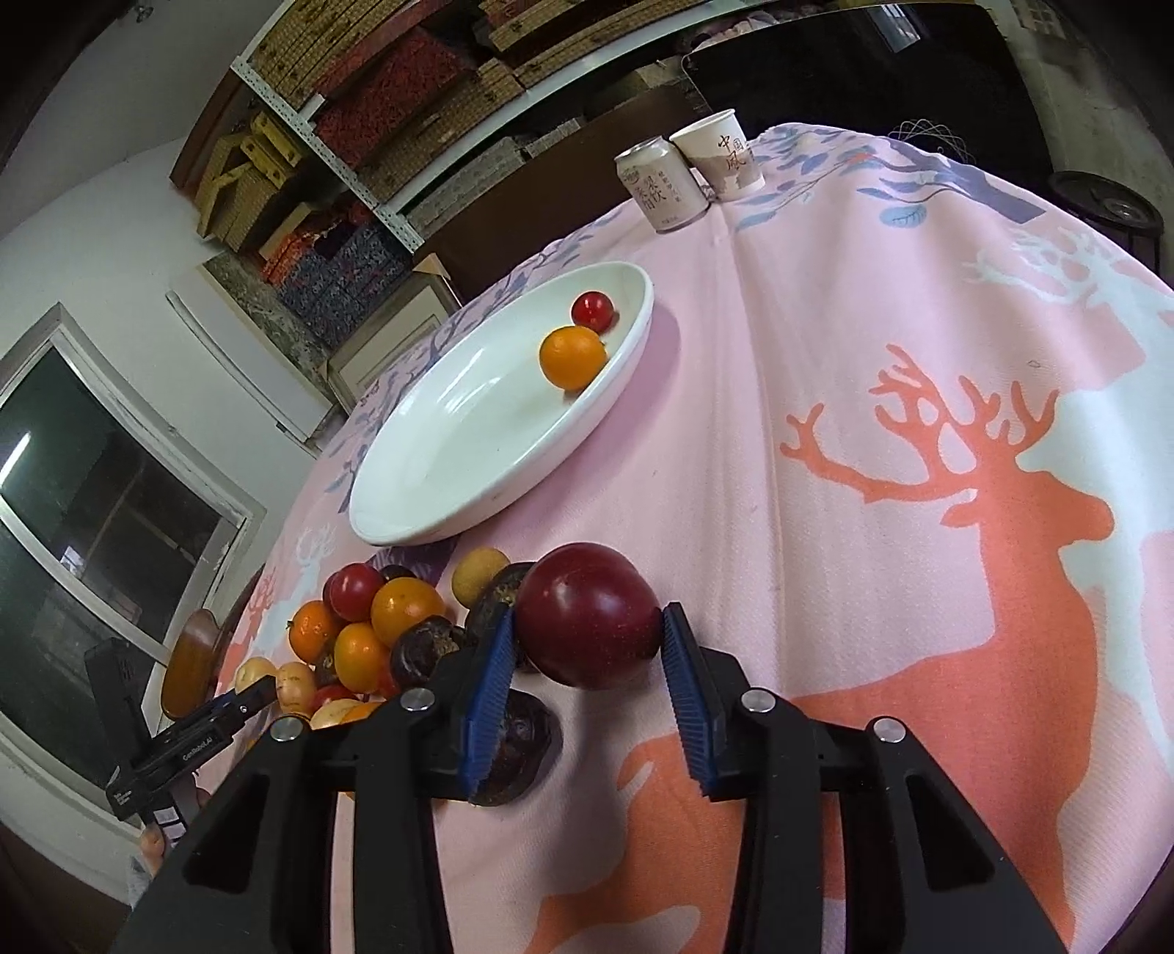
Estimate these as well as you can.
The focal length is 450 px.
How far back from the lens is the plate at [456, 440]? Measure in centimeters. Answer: 32.1 centimeters
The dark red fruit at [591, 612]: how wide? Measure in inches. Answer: 1.5 inches
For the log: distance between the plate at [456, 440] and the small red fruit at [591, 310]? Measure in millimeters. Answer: 135 millimeters
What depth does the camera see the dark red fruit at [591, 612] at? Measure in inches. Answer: 4.3 inches
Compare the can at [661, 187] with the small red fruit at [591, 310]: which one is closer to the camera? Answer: the small red fruit
